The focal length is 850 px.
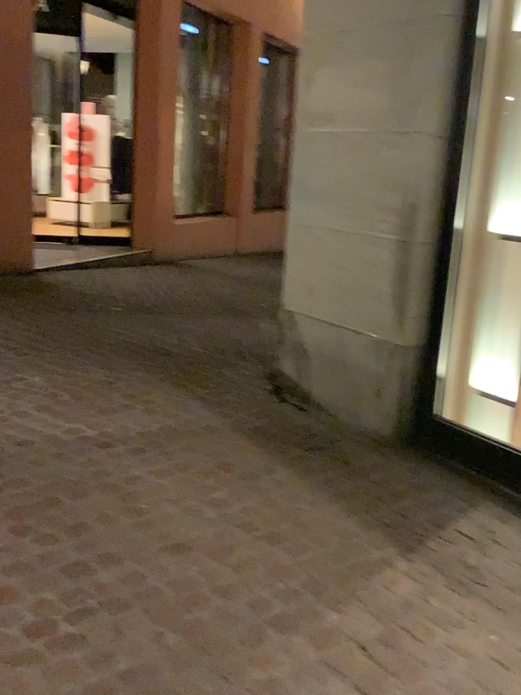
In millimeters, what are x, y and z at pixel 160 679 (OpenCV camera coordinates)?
(-241, 802, 2057)

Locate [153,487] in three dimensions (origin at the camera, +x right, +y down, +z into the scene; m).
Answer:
(-0.40, 0.52, 3.14)

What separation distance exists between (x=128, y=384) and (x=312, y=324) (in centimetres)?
96

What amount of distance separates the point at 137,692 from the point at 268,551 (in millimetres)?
811

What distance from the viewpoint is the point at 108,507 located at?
9.67 feet

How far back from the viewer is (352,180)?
389cm

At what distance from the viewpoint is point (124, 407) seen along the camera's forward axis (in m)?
3.90

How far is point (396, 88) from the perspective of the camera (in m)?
3.50

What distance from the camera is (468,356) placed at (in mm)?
3799

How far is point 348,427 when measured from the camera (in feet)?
12.8

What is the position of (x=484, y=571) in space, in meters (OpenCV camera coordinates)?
(0.71, 0.71, 2.71)

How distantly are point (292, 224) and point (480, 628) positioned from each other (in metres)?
2.21

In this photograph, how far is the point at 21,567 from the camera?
2500 millimetres

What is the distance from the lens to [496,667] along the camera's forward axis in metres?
2.23

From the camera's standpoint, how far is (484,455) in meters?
3.38

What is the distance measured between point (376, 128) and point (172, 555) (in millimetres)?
2008

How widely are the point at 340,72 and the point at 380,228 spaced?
0.76 metres
